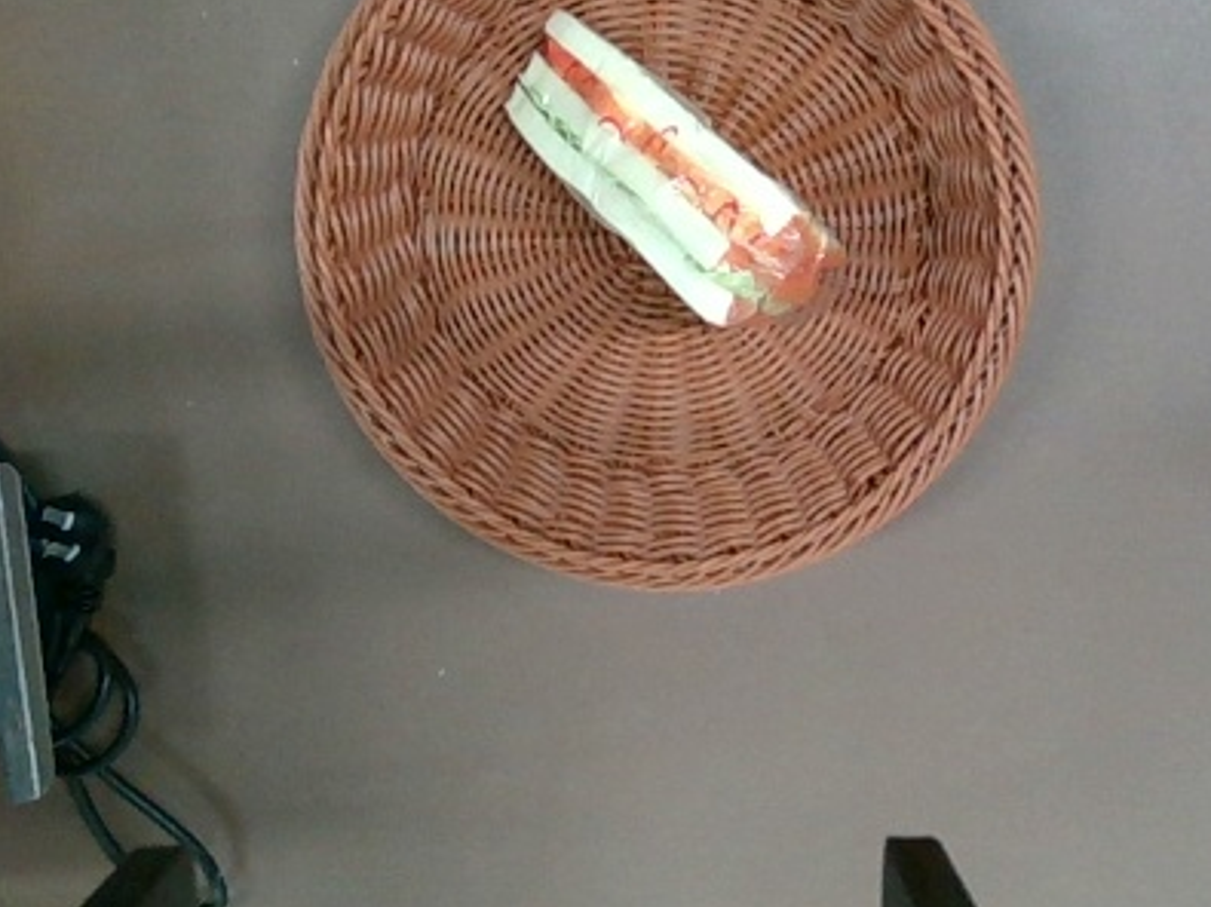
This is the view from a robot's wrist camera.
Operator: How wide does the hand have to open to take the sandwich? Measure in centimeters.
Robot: 5.0
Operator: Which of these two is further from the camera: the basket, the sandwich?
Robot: basket
